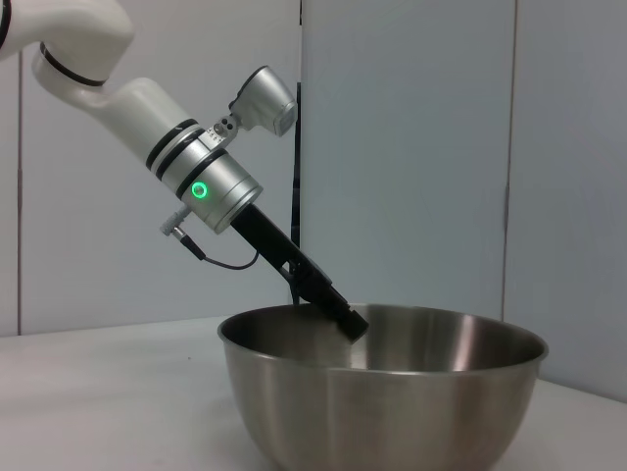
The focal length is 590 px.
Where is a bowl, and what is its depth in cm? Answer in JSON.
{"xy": [429, 394], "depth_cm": 32.2}
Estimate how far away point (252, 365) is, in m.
0.36
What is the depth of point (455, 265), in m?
0.75
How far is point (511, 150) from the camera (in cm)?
67.3
